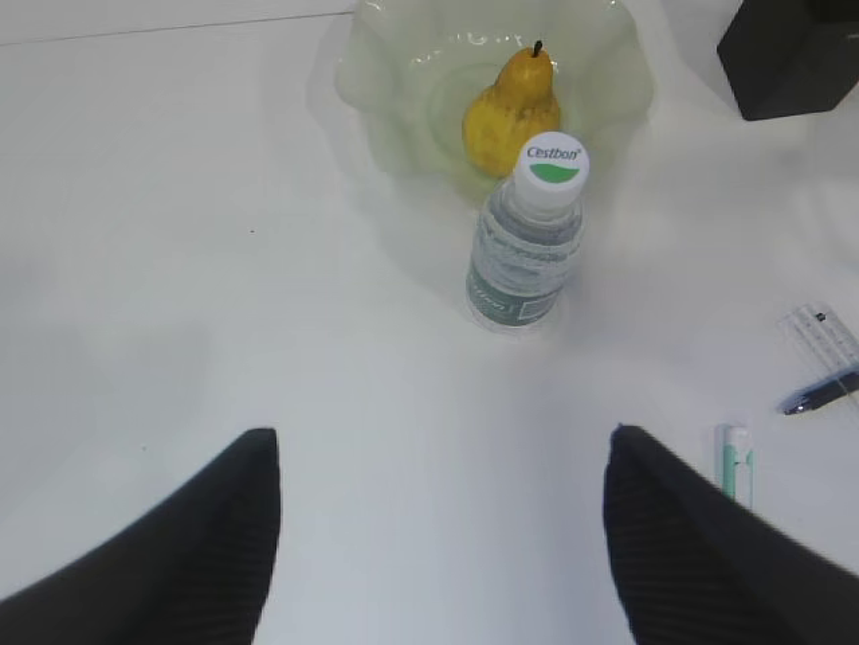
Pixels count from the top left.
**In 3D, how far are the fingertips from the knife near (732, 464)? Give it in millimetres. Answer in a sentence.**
The straight-line distance between the gripper tips and the knife near (732, 464) is 350 millimetres.

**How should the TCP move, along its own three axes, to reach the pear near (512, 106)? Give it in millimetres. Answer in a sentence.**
It's 49 millimetres right, 36 millimetres up and 347 millimetres forward in the gripper's frame.

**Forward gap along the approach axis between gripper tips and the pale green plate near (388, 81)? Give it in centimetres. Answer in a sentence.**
The forward distance from the fingertips along the tool axis to the pale green plate near (388, 81) is 41.8 centimetres.

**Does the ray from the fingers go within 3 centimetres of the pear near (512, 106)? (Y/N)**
N.

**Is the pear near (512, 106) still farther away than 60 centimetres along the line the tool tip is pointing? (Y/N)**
N.

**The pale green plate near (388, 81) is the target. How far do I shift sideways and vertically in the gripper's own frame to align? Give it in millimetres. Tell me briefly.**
Shift 36 millimetres left and 48 millimetres up.

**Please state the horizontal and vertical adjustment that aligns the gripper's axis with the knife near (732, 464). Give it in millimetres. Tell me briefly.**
It's 182 millimetres right and 168 millimetres down.

